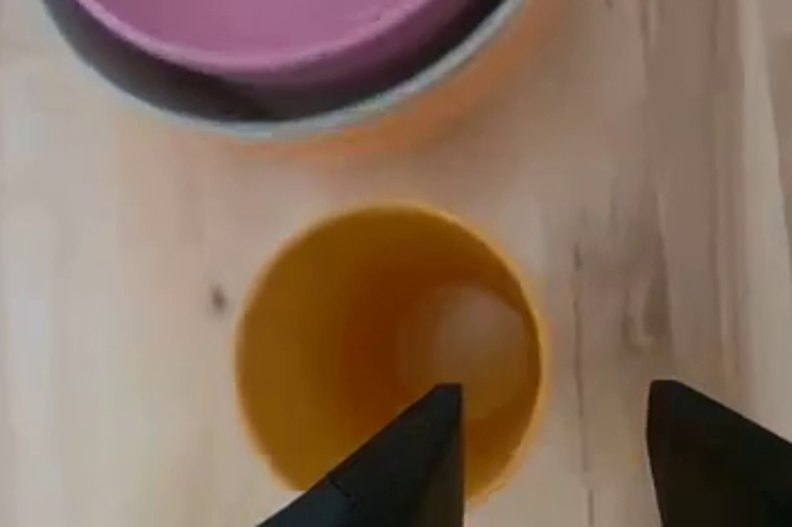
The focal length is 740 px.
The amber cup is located 16.8 cm from the end effector's fingertips.
